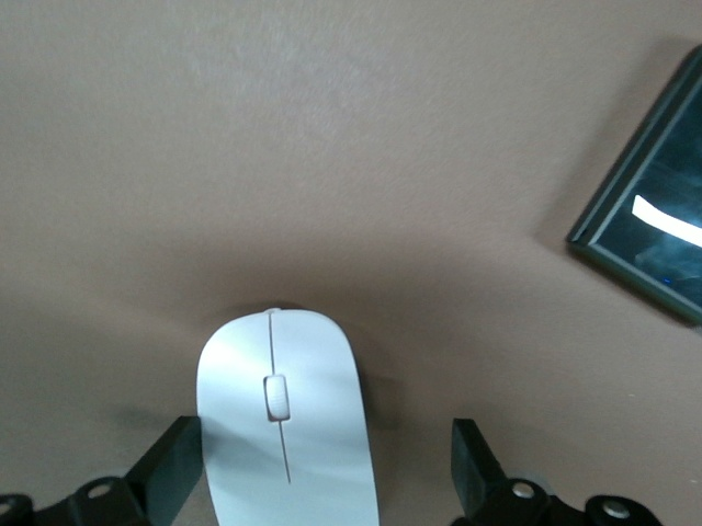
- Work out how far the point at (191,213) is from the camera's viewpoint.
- about 14.9 centimetres
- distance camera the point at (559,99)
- about 14.5 centimetres
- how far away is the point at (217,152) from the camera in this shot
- about 14.5 centimetres
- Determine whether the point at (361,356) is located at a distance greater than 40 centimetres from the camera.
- no
